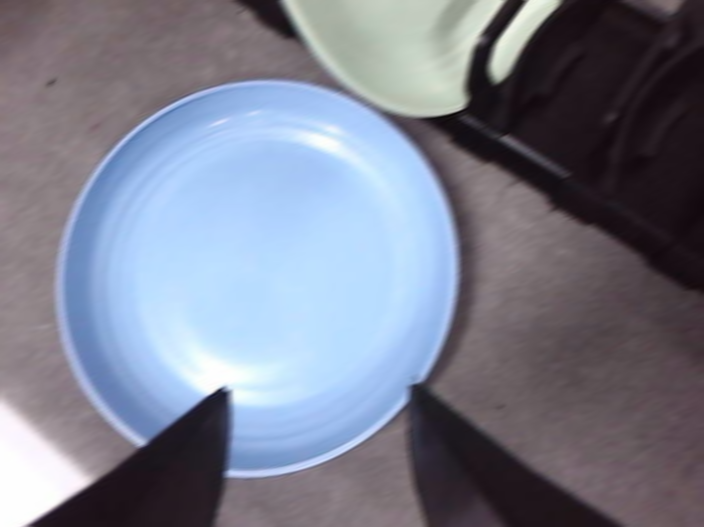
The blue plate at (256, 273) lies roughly 18 cm from the fingertips.
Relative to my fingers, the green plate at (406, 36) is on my right.
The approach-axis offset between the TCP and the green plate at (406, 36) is 20 cm.
